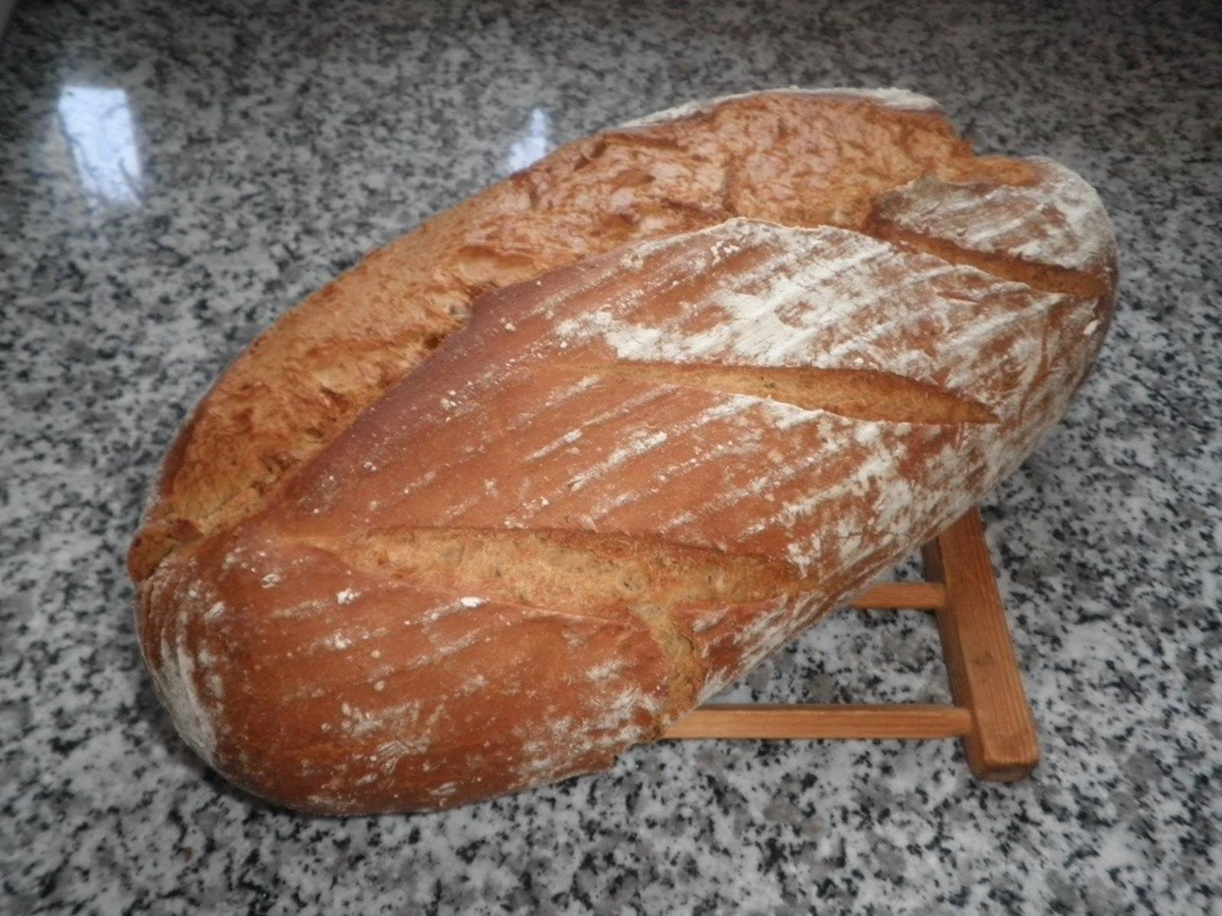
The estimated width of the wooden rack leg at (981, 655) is one inch.
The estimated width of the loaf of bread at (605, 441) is six inches.
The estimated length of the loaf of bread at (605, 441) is twelve inches.
